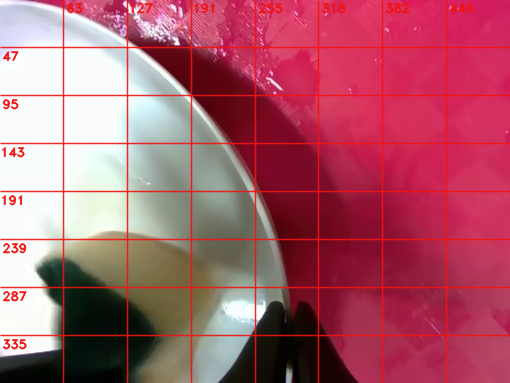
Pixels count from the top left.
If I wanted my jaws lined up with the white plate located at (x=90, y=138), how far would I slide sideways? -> About 70 millimeters to the left.
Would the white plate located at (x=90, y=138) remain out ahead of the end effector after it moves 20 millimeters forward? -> yes
